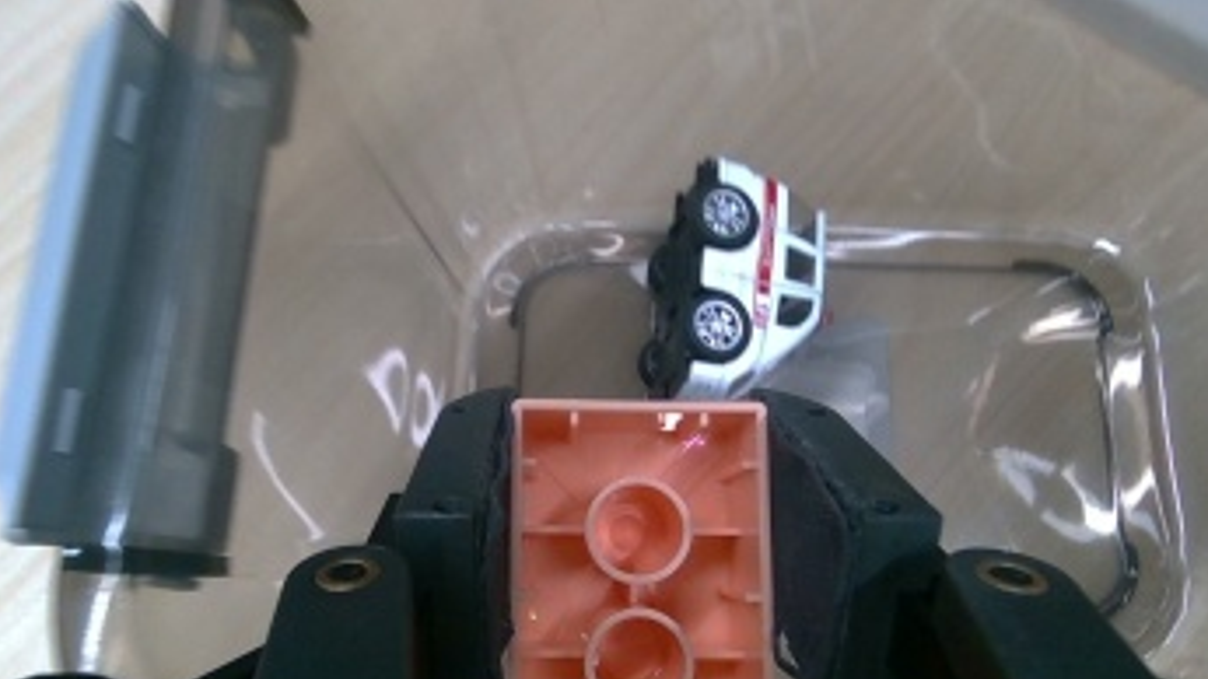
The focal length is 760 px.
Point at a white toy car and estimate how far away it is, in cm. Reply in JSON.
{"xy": [737, 285], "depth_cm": 18.1}
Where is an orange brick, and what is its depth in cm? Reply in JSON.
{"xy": [639, 603], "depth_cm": 9.2}
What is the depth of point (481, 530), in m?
0.080
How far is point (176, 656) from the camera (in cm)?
21.9
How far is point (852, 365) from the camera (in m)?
0.218
